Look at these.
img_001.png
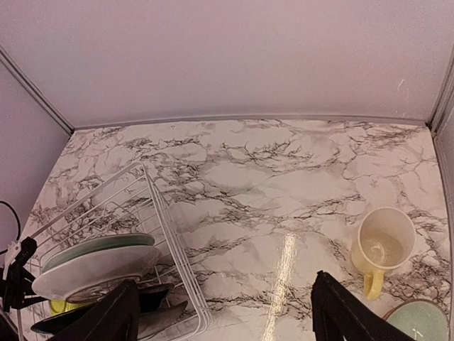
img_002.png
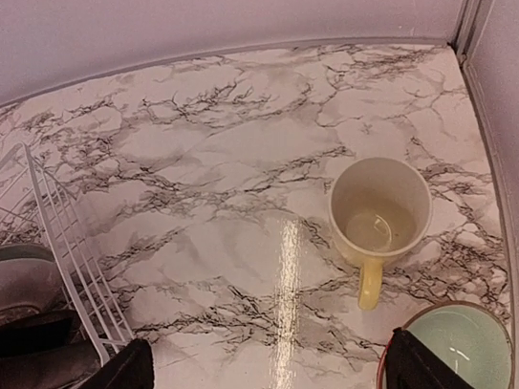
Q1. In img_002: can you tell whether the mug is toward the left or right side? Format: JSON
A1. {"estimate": "right"}

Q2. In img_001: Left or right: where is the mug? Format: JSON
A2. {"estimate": "right"}

